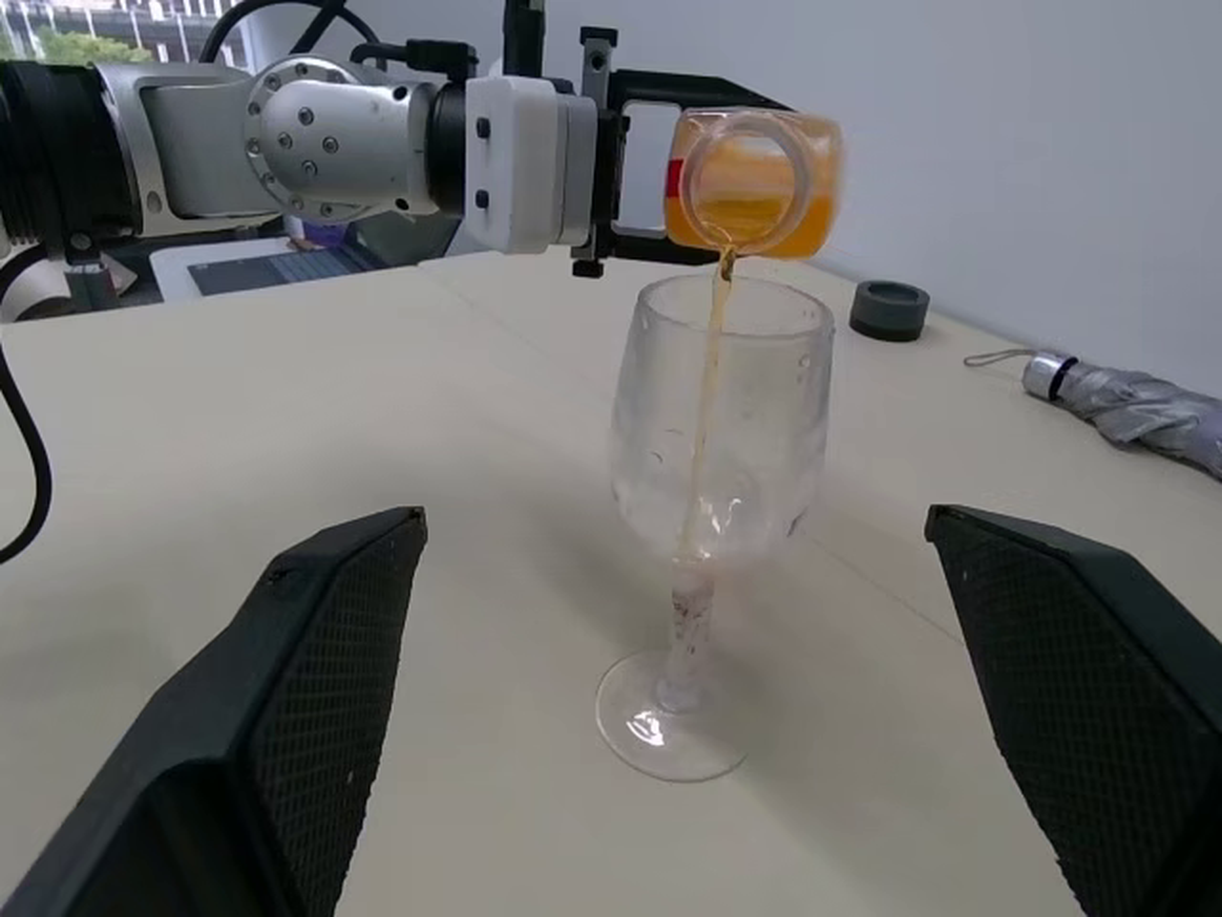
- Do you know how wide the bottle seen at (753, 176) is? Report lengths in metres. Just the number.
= 0.055
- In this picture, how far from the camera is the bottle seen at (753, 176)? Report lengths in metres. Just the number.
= 0.238
